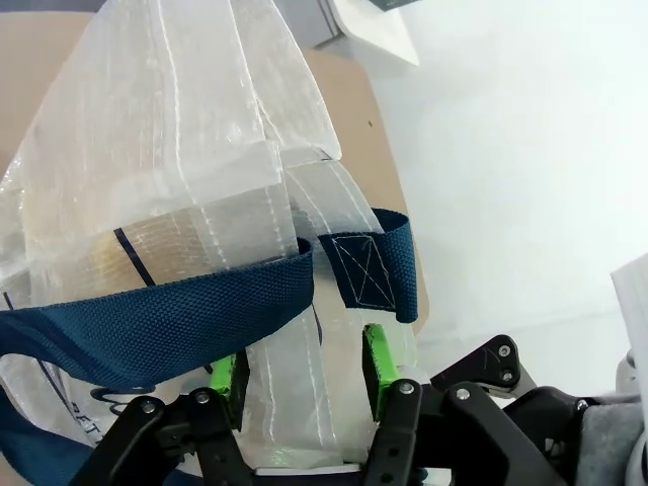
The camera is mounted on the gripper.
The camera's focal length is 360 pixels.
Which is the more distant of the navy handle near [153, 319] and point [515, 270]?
Point [515, 270]
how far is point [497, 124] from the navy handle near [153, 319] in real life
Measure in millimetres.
Roughly 1099mm
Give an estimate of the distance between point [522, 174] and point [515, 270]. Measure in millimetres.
Roughly 297mm
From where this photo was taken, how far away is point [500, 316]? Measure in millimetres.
Roughly 1104mm
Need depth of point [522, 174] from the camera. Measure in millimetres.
Roughly 963mm
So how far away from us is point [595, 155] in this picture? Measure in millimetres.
Roughly 852mm
